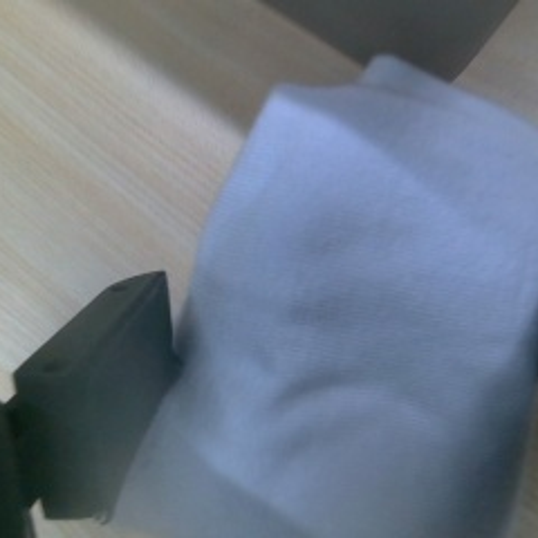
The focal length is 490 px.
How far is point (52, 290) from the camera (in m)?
0.142
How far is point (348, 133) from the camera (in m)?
0.086
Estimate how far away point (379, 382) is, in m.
0.086
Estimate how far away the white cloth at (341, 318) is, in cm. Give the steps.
Physical span ≈ 6.6 cm
Opposite edges: (196, 272), (536, 380)
Span in the image = √((536 − 196)² + (380 − 272)²) = 357 px
Depth = focal length × physical span ÷ span in the image = 490 × 6.6 ÷ 357 = 9.1 cm
